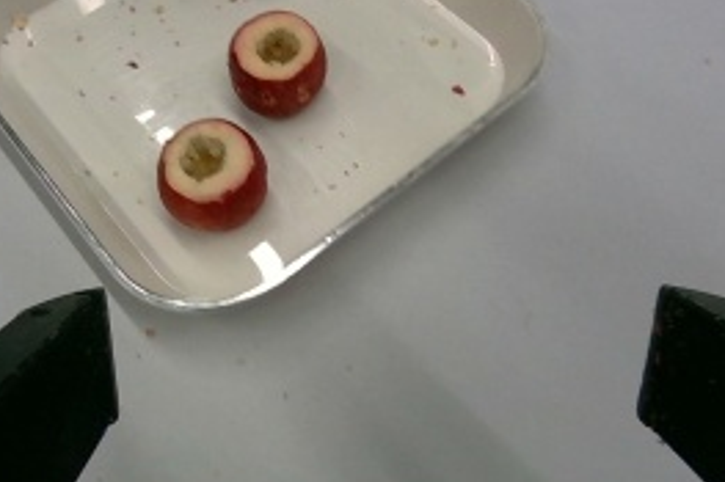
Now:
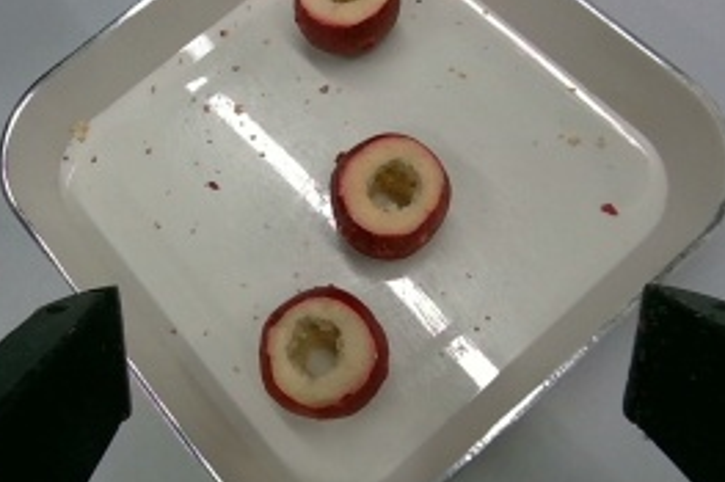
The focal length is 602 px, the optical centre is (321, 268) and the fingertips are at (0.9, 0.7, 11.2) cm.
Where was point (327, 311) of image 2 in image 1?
[215, 131]
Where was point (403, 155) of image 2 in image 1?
[287, 25]
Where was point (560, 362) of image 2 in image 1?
[408, 175]
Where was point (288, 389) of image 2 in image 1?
[178, 187]
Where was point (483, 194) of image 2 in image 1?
[358, 77]
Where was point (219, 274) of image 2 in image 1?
[132, 130]
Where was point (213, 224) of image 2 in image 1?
[130, 94]
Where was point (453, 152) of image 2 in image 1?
[335, 47]
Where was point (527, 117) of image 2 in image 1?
[397, 24]
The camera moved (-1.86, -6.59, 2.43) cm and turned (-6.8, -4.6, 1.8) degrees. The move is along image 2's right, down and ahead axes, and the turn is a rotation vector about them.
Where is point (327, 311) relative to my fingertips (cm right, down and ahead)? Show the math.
Match in image 1: (215, 131)
Lens distortion: small
With the camera's turn undone = (215, 131) rotated by (6.8, 4.6, -1.8) degrees = (256, 58)
Disparity in y = 58 - 311 = -253 px
Pixels from centre = 58 - 268 = -210 px
Depth = (focal length * move down - pixels from centre * move ahead) / disparity = (602 * (-6.59) - (-210) * 2.43) / (-253) = (-3967.18 - (-510.3)) / (-253) = -3456.88 / (-253) = 13.7 cm
Right of the camera = (x - centre x) * depth / focal length = (327 - 321) * 13.7 / 602 = 0.1 cm
Down from the camera = (y - centre y) * depth / focal length = (311 - 268) * 13.7 / 602 = 1.0 cm
From the fingertips = (right, down, depth) - fingertips = (0.1, 1.0, 13.7) - (0.9, 0.7, 11.2) = (-0.8, 0.3, 2.5) cm
Would the fingertips close on that exact spot? no
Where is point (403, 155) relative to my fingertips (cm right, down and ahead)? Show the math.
Match in image 1: (287, 25)
Lens distortion: small
With the camera's turn undone = (287, 25) rotated by (6.8, 4.6, -1.8) degrees = (326, -62)
Disparity in y = -62 - 155 = -217 px
Pixels from centre = -62 - 268 = -330 px
Depth = (focal length * move down - pixels from centre * move ahead) / disparity = (602 * (-6.59) - (-330) * 2.43) / (-217) = (-3967.18 - (-801.9)) / (-217) = -3165.28 / (-217) = 14.6 cm
Right of the camera = (x - centre x) * depth / focal length = (403 - 321) * 14.6 / 602 = 2.0 cm
Down from the camera = (y - centre y) * depth / focal length = (155 - 268) * 14.6 / 602 = -2.7 cm
From the fingertips = (right, down, depth) - fingertips = (2.0, -2.7, 14.6) - (0.9, 0.7, 11.2) = (1.1, -3.4, 3.4) cm
Would the fingertips close on that exact spot? no
